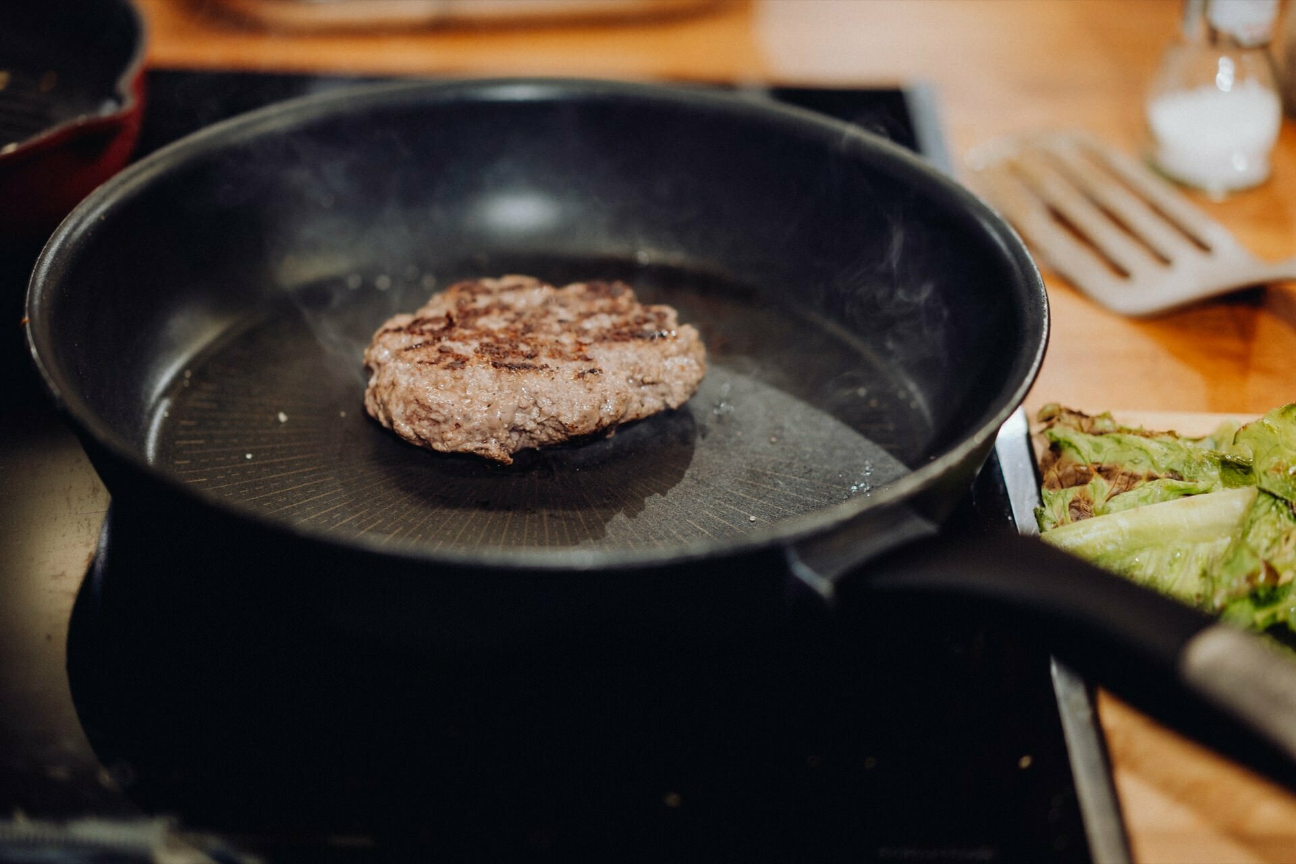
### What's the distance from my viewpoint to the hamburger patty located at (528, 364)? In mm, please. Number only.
364

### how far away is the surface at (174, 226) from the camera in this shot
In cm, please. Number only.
38.9

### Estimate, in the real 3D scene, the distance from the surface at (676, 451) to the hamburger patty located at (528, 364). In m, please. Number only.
0.050

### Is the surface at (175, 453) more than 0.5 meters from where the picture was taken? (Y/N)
N.

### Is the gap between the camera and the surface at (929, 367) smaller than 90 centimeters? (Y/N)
Y.

